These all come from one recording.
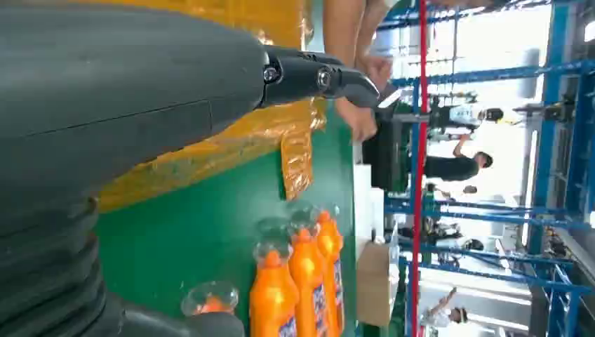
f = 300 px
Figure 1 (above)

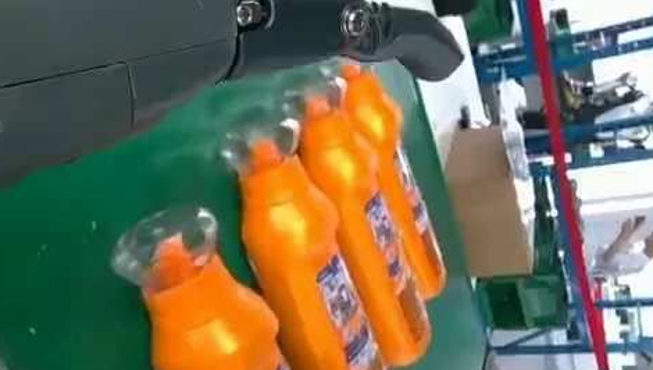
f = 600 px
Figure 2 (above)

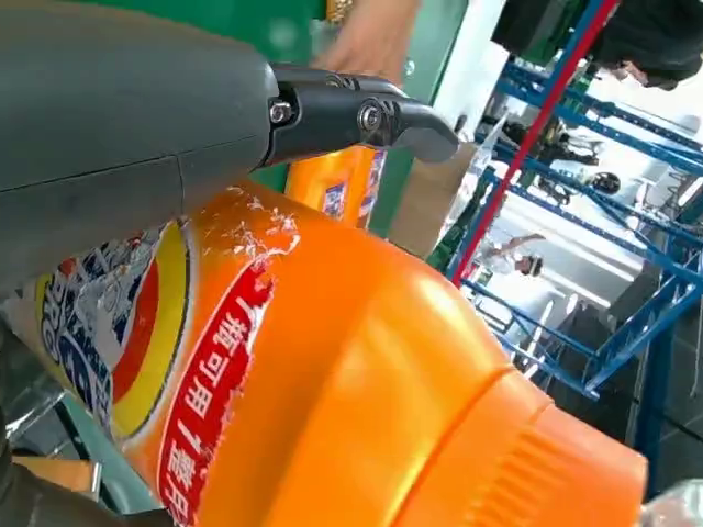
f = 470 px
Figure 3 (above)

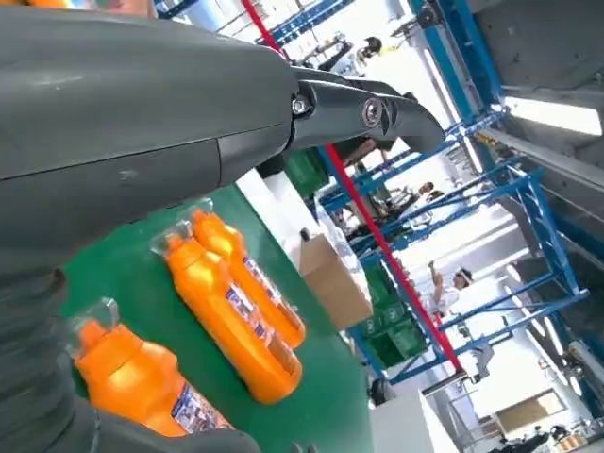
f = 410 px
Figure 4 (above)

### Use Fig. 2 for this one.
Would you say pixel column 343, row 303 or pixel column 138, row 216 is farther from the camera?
Pixel column 343, row 303.

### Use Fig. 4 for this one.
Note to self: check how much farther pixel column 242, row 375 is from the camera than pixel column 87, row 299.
Roughly 10.5 centimeters.

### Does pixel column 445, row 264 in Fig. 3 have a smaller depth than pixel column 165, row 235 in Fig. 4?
Nope.

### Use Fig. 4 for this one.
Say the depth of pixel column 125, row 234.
Roughly 53.0 centimeters.

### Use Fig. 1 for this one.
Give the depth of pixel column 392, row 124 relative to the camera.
Roughly 97.0 centimeters.

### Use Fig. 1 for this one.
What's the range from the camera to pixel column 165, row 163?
Roughly 31.4 centimeters.

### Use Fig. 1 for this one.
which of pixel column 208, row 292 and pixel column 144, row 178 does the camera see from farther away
Pixel column 208, row 292.

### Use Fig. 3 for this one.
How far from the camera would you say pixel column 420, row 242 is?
Roughly 101.0 centimeters.

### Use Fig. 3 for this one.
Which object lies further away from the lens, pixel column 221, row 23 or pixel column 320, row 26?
Pixel column 320, row 26.

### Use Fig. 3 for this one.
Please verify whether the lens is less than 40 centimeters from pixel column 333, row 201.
Nope.

